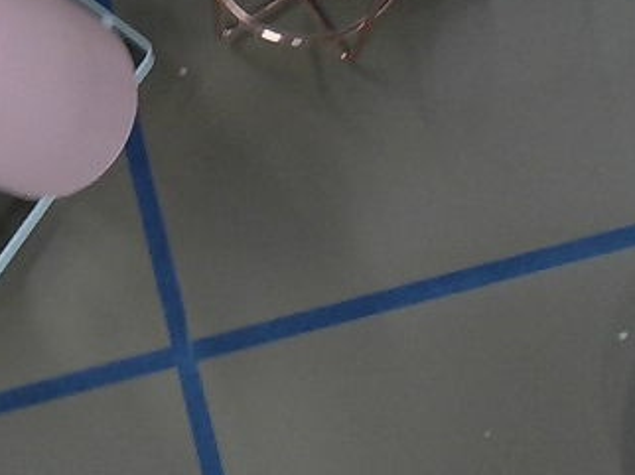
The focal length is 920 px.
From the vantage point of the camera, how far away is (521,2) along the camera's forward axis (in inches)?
17.56

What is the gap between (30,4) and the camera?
0.948ft

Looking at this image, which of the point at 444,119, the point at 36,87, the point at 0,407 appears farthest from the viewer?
the point at 444,119

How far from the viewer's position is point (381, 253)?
43.0 cm

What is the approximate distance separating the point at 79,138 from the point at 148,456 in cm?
16.0

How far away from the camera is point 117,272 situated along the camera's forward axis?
1.373 feet

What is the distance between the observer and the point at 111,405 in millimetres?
413

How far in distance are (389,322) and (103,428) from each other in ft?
0.46

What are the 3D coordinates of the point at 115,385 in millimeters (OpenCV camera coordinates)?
(-93, 68, 414)

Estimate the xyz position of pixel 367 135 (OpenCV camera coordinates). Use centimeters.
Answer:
(2.3, -4.8, 43.4)

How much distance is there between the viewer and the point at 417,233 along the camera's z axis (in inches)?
17.02

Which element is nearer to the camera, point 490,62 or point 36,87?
point 36,87

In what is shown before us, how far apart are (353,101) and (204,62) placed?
73mm

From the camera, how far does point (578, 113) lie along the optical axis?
0.44 m

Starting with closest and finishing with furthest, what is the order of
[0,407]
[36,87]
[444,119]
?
[36,87] < [0,407] < [444,119]

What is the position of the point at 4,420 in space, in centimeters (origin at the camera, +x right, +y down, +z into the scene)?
(-14.3, 8.4, 40.8)

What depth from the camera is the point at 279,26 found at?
1.426ft

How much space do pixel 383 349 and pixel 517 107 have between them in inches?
5.10

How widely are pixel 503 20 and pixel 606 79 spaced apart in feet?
0.18

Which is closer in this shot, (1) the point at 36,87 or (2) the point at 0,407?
(1) the point at 36,87

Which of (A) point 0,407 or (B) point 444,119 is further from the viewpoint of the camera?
(B) point 444,119

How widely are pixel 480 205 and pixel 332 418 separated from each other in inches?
4.72

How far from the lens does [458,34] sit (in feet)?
1.45
